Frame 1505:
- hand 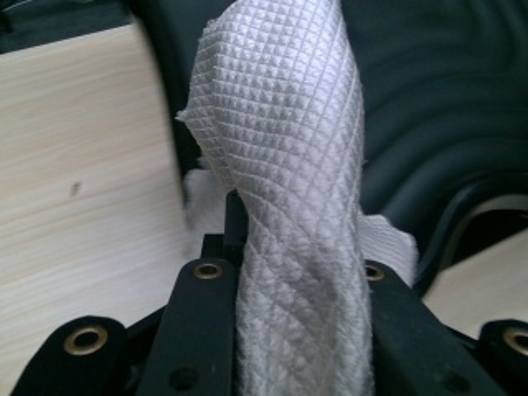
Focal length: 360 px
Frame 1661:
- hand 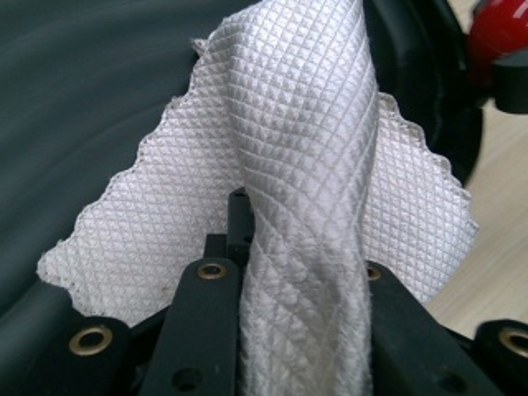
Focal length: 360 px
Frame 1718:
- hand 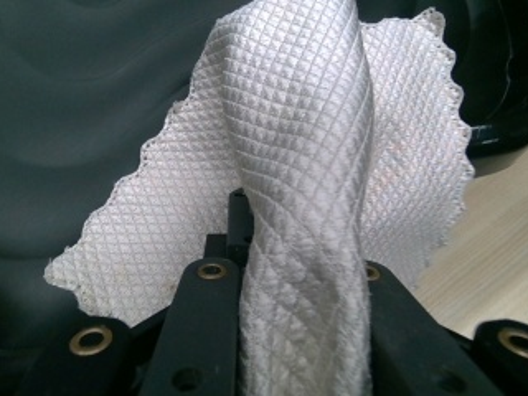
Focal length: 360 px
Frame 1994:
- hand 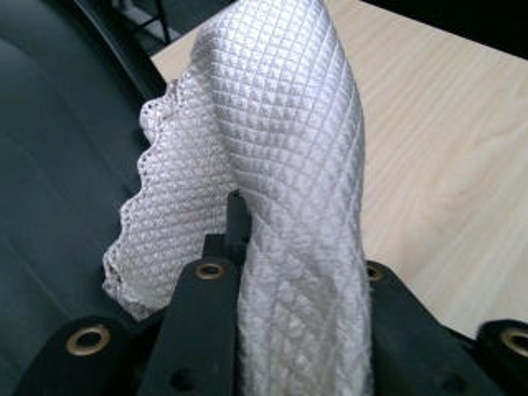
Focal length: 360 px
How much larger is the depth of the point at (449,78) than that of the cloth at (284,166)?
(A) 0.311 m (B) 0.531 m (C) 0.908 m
A
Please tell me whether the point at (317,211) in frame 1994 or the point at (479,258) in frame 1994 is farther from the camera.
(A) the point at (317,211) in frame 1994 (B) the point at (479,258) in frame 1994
B
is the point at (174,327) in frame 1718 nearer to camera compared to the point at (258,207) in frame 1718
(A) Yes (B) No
A
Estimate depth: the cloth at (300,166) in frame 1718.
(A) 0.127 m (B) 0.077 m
B
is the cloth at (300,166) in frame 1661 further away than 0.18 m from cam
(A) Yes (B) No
B
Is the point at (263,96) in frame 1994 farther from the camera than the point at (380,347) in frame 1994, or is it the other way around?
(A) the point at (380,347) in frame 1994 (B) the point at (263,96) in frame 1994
B
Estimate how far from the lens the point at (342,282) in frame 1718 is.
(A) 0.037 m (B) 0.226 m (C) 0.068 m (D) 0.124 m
C
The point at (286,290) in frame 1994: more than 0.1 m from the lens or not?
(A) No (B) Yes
A
